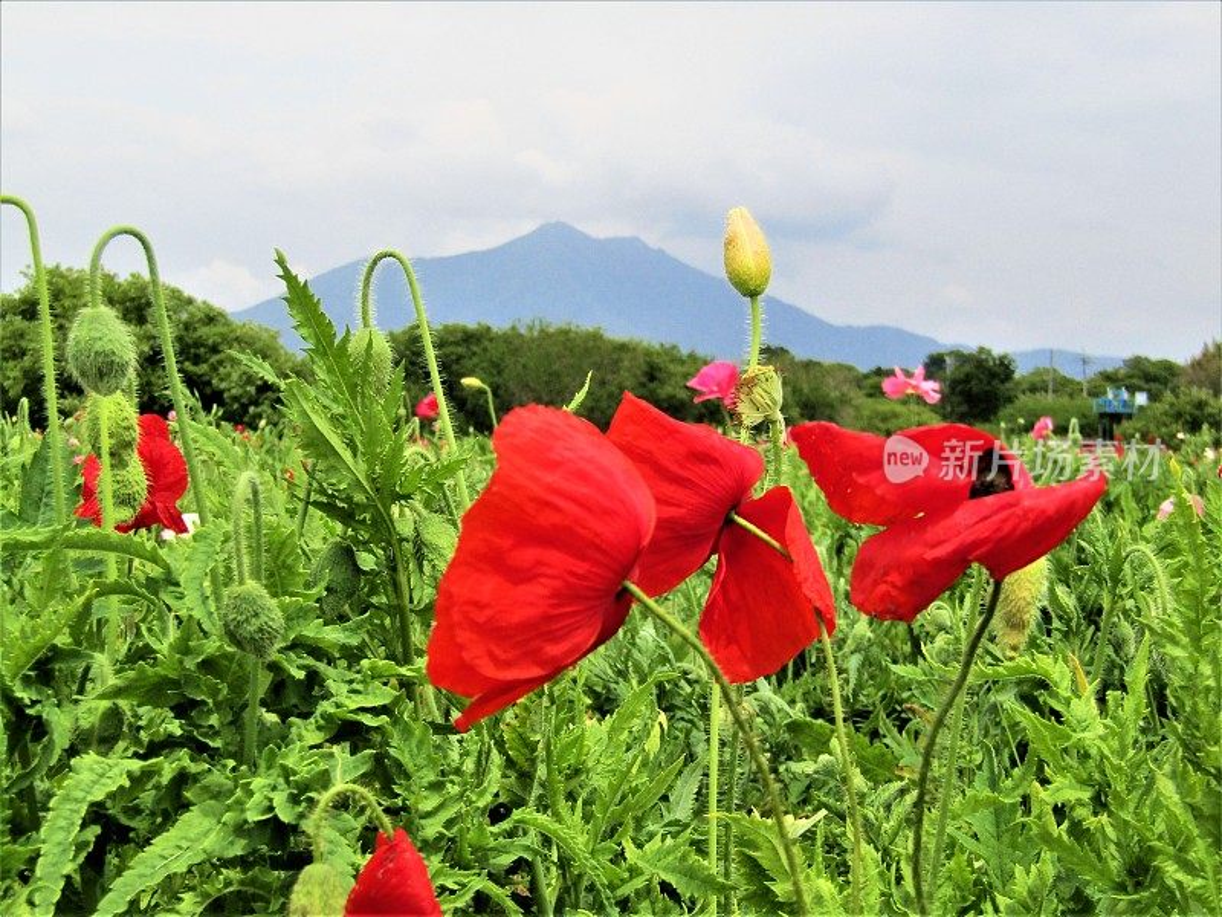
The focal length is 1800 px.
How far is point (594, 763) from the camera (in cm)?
50.1
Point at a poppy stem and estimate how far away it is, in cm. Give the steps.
Pixel: (428, 350)
Edge pixels: (382, 249), (468, 506)
Size in pixels = sqrt((468 - 382)^2 + (506 - 249)^2) = 271 px
Real size ≈ 7.6 cm
Distance = focal length * real size / size in pixels = 1800 * 7.6 / 271 = 50.5 cm
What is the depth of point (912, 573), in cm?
33.4
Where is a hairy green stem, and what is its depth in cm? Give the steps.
Pixel: (165, 355)
Edge pixels: (116, 226), (217, 599)
Size in pixels = sqrt((217 - 116)^2 + (599 - 226)^2) = 386 px
Real size ≈ 10.9 cm
Distance = focal length * real size / size in pixels = 1800 * 10.9 / 386 = 50.8 cm
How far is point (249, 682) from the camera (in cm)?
44.9
